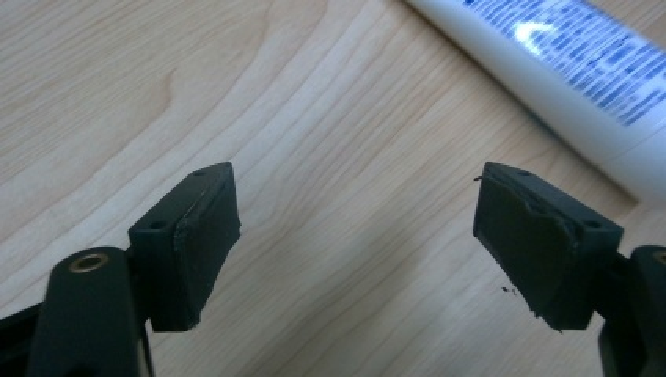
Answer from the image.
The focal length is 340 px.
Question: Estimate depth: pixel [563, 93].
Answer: ~12.4 cm

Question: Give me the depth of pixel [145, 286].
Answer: ~6.9 cm

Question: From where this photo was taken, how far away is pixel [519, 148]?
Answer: ~14.1 cm

